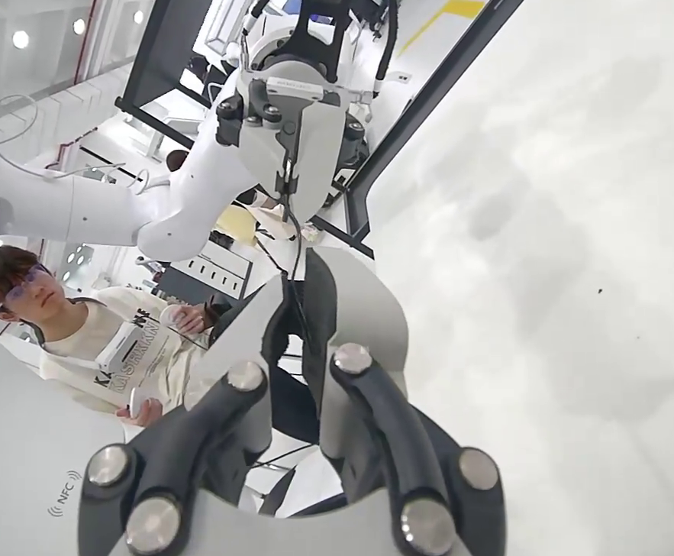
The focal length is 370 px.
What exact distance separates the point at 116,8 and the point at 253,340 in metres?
3.92

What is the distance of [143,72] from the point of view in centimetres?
59.5

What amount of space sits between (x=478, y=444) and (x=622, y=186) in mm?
170

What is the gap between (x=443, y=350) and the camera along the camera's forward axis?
0.28 m

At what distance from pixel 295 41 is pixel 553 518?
0.31m

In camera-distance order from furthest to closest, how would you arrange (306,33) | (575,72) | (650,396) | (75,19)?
1. (75,19)
2. (575,72)
3. (306,33)
4. (650,396)

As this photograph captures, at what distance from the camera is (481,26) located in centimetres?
83.5

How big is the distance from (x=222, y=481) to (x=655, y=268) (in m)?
0.21

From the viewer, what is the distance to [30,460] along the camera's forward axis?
295 mm

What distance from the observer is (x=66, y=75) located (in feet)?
9.41

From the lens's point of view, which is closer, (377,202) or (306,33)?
(306,33)

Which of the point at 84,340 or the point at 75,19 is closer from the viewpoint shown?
the point at 84,340

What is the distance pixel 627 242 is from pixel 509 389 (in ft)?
0.33

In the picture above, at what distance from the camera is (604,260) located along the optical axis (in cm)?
20.8

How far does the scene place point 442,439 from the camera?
7.9 cm

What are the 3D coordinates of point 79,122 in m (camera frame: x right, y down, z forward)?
(-2.092, -1.245, 2.742)

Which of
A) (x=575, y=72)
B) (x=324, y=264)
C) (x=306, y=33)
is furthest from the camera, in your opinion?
(x=575, y=72)

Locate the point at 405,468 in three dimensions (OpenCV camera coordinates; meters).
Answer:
(0.011, 0.033, 0.067)

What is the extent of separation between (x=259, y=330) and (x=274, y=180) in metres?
0.09

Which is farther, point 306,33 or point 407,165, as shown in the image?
point 407,165

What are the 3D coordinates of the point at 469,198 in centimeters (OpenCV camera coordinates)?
(11.7, -6.9, 33.4)

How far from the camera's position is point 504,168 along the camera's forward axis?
0.31m

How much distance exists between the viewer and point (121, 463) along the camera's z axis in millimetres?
67
